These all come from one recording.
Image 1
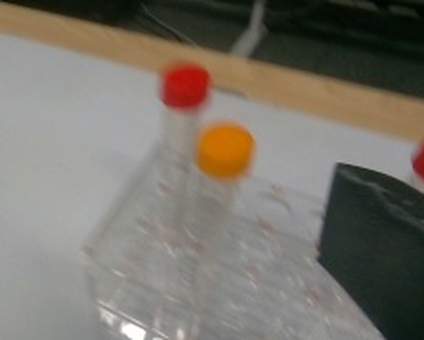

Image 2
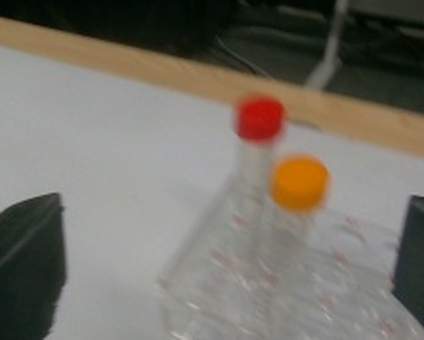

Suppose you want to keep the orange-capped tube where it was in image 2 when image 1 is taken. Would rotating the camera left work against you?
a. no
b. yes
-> a
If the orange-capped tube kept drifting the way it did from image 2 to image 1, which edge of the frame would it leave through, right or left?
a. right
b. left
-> b
